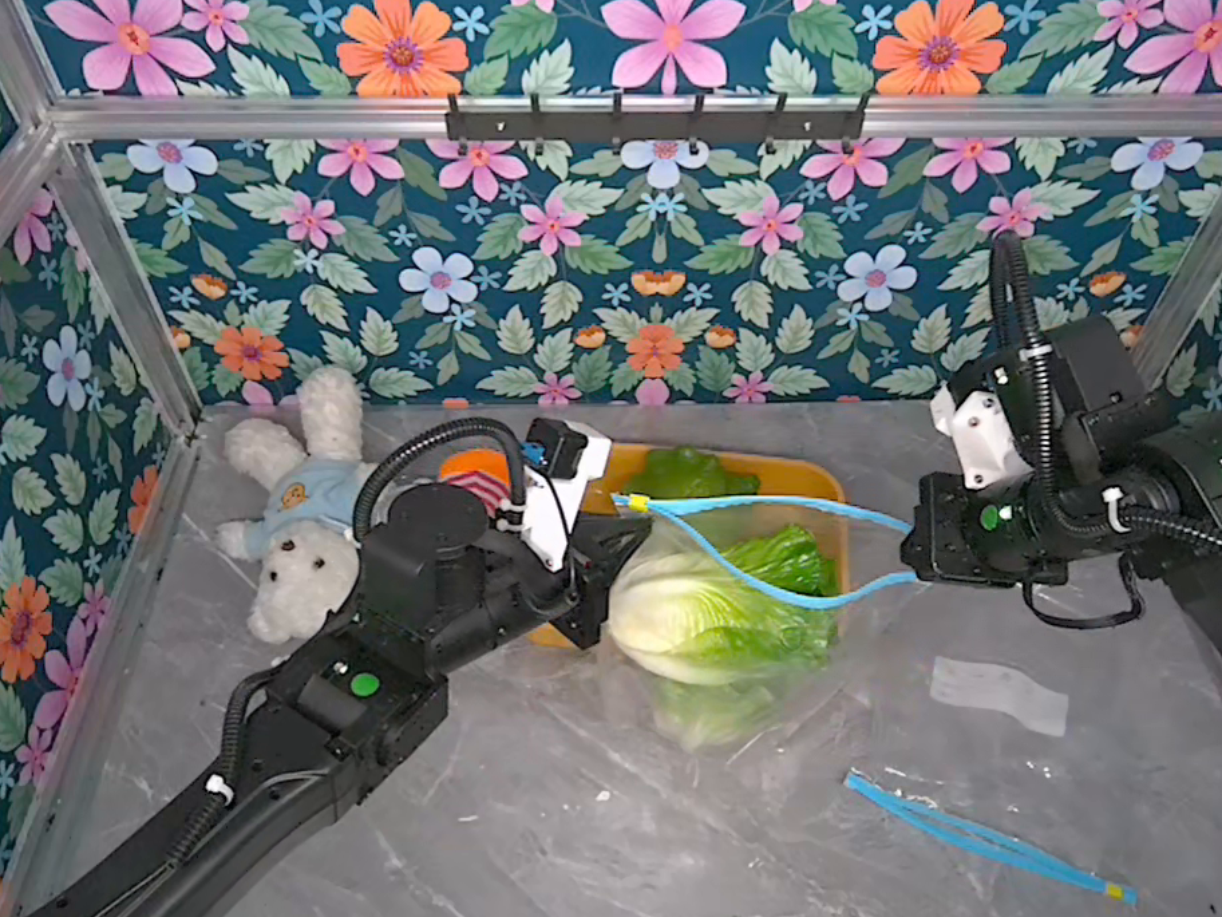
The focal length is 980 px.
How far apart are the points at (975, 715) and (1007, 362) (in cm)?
53.7
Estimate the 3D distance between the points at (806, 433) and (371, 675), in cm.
79.2
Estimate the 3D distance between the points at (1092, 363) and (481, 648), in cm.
38.3
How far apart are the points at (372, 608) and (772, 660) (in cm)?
29.0
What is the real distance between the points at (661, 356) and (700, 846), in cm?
58.5
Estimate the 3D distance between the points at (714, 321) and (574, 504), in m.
0.605
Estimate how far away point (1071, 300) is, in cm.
114.2
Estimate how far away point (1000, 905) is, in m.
0.853
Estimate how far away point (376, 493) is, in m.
0.518
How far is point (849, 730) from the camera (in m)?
0.960
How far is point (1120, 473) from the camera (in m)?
0.473
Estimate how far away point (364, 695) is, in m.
0.545
